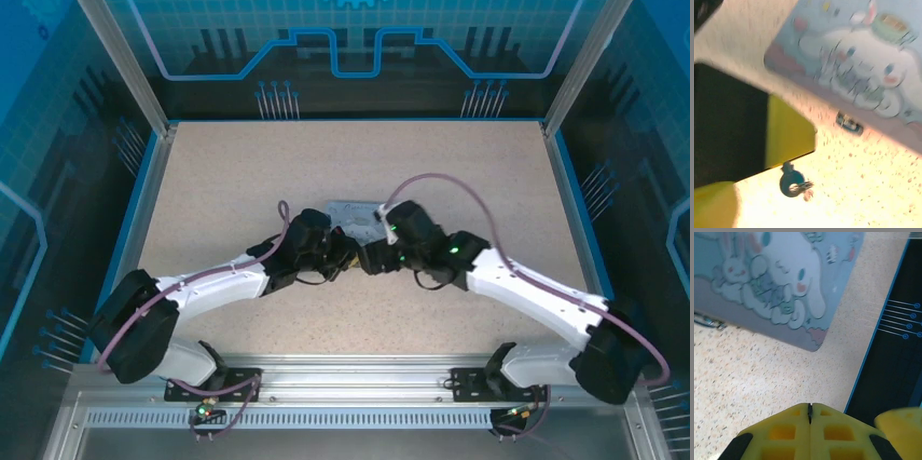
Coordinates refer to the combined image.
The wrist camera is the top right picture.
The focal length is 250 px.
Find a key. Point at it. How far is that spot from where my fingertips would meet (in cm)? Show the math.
Where the fingertips would meet: pixel (842, 194), depth ≈ 9.3 cm
Key: pixel (793, 183), depth ≈ 13.5 cm
Ahead = object depth - fingertip depth = 13.5 - 9.3 = 4.2 cm
Right of the fingertips ≈ -2.6 cm
Down from the fingertips ≈ 1.0 cm
Straight-line distance = √(ahead² + right² + down²) = √(4.2² + (-2.6)² + 1.0²) = 5.0 cm
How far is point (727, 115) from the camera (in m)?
0.105
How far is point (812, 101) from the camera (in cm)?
28.4
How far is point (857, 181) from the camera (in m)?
0.250
